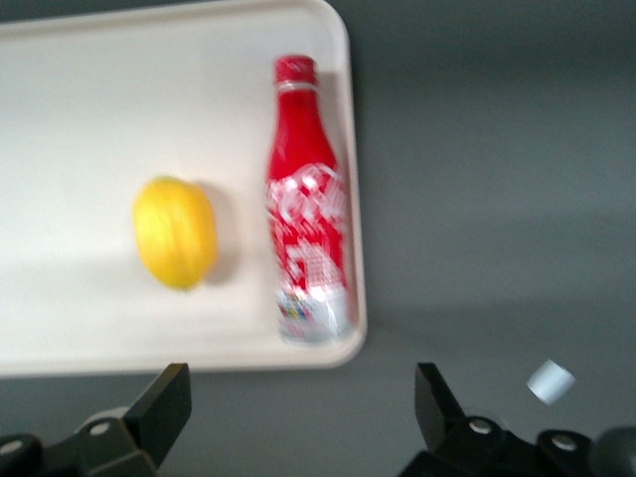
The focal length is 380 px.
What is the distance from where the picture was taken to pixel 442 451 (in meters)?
0.08

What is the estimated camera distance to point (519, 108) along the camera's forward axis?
0.27m

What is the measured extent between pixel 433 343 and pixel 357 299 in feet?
0.23

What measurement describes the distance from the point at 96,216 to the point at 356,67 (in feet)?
0.76

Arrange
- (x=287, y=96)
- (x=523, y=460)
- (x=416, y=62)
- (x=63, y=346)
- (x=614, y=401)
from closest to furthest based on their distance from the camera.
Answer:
1. (x=523, y=460)
2. (x=287, y=96)
3. (x=416, y=62)
4. (x=614, y=401)
5. (x=63, y=346)

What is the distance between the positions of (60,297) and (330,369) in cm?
23.0

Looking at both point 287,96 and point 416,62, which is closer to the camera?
point 287,96

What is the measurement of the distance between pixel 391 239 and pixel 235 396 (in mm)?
181

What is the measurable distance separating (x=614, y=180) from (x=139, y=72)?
359mm

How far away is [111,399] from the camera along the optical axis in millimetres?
323

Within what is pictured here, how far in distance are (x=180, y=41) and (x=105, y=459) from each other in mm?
285

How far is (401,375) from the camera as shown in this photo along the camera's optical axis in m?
0.30

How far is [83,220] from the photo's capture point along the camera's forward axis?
0.30m

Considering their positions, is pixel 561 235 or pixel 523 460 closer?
pixel 523 460

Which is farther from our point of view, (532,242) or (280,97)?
(532,242)

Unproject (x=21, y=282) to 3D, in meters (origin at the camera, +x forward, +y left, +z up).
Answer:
(0.313, 0.249, -0.036)

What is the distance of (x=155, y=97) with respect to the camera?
287 millimetres

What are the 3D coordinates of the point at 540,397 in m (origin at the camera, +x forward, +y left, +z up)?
(0.299, -0.171, -0.125)

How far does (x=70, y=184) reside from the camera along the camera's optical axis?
11.80 inches

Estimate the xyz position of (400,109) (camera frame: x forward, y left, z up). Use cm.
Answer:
(27.9, -5.7, 9.4)

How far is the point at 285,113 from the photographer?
244 millimetres

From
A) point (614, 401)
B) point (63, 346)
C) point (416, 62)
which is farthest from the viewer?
point (63, 346)

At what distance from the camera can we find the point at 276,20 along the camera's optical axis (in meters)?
0.28
